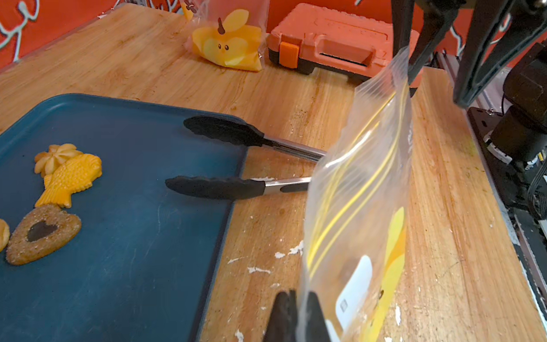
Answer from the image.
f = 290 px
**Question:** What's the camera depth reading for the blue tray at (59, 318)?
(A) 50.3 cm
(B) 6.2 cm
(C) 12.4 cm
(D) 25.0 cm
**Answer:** (D) 25.0 cm

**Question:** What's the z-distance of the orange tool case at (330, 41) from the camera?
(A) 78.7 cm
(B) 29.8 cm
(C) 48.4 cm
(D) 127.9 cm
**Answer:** (C) 48.4 cm

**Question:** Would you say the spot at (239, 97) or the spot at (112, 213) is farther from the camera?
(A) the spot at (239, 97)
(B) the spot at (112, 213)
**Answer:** (A) the spot at (239, 97)

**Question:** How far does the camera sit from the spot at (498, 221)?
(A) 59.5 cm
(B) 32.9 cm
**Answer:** (B) 32.9 cm

